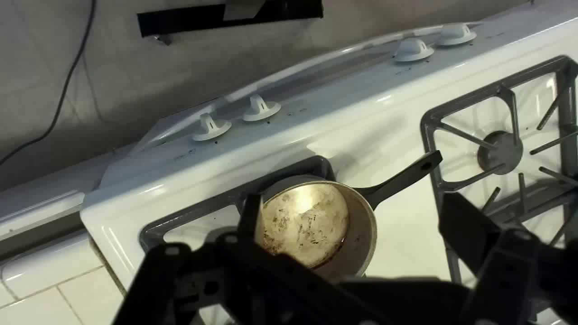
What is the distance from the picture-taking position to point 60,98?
0.991 metres

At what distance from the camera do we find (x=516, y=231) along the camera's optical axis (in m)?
0.118

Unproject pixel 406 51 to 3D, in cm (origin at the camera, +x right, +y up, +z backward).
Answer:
(16.9, 16.7, -48.9)

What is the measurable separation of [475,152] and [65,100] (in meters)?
1.089

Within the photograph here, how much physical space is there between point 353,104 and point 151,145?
323 mm

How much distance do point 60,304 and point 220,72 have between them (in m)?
0.801

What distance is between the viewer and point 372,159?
1.470 ft

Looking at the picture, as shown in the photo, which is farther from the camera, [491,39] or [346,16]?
[346,16]

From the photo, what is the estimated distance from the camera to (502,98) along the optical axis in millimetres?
467

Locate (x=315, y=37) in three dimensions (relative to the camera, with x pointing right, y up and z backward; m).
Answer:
(0.078, 0.419, -1.087)

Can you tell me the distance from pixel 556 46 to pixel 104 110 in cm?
109.8

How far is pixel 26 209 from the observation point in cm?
43.1

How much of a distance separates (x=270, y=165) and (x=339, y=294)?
341 mm

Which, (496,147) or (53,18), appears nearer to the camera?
(496,147)

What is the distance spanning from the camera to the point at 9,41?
0.924 m

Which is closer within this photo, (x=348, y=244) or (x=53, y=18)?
(x=348, y=244)

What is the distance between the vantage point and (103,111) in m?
1.023

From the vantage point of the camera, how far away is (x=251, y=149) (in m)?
0.408

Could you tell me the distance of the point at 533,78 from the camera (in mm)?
467

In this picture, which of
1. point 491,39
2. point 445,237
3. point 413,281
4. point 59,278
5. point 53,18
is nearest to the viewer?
point 413,281

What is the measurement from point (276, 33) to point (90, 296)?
0.894 meters

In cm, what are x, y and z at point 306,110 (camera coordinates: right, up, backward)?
(2.1, 7.3, -44.6)

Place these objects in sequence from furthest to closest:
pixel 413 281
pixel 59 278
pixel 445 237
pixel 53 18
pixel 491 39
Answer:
pixel 53 18
pixel 491 39
pixel 59 278
pixel 445 237
pixel 413 281
